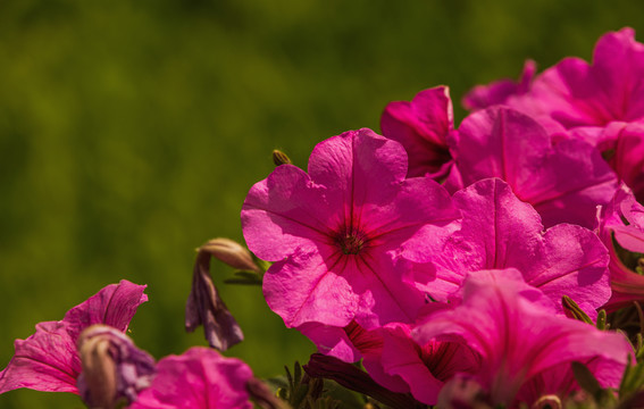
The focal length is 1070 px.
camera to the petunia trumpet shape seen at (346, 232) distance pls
Approximately 13.7 in
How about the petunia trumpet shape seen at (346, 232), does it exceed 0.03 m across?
Yes
